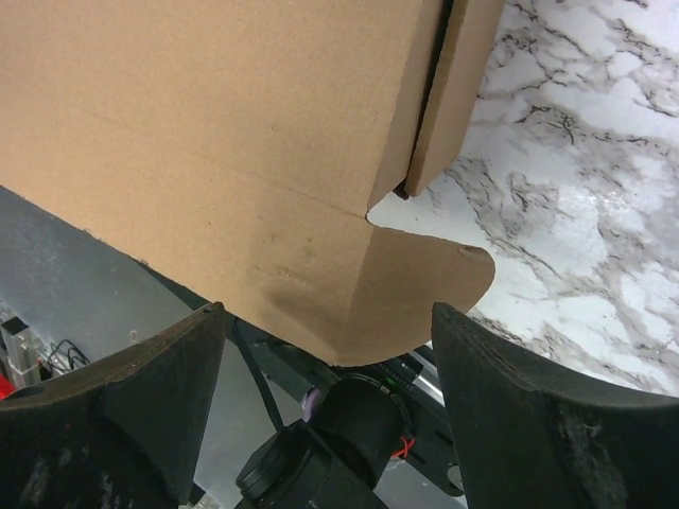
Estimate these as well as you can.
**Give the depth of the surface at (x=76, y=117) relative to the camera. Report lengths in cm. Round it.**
16 cm

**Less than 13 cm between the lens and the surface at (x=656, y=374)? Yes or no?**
No

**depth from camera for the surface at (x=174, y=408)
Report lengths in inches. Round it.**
4 in

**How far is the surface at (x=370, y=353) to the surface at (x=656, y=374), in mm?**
171 mm

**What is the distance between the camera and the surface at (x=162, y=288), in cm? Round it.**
42 cm

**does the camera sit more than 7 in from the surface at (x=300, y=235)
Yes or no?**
No

